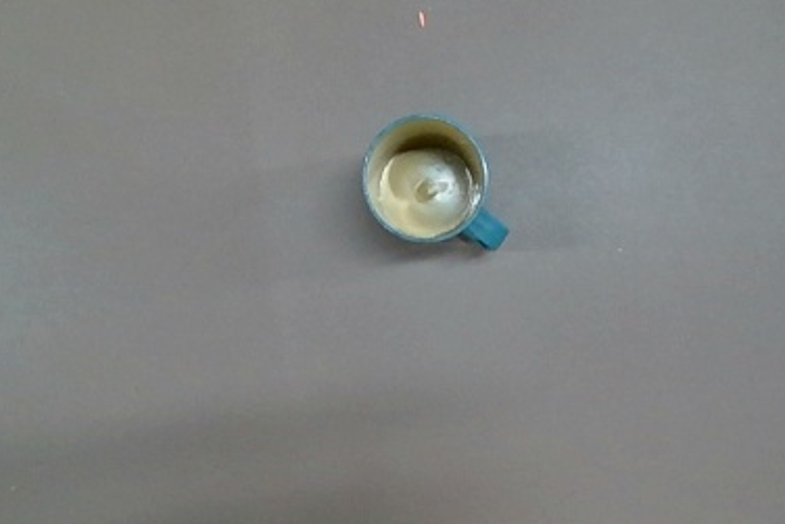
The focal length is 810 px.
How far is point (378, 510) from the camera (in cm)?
64.7
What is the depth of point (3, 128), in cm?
62.2
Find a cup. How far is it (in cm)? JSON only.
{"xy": [424, 168], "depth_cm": 62.2}
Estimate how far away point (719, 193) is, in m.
0.623
